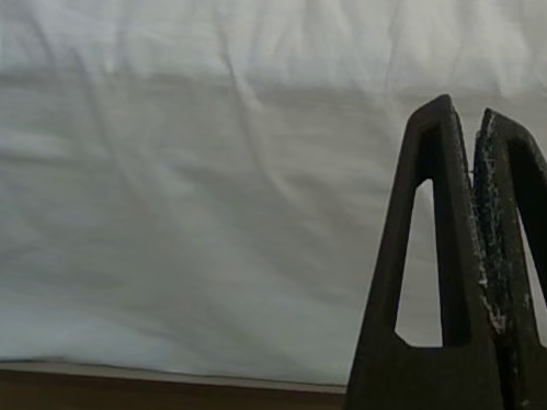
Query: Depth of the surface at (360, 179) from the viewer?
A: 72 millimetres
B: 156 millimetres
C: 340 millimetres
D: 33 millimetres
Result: C
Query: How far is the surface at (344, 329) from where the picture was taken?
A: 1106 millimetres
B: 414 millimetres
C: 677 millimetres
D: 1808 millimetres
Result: B
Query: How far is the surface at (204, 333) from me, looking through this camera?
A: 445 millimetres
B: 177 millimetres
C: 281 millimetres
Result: A
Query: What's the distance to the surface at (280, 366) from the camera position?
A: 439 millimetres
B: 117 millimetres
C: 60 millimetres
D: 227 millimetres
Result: A
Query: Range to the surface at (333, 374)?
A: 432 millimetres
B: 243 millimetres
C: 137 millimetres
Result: A
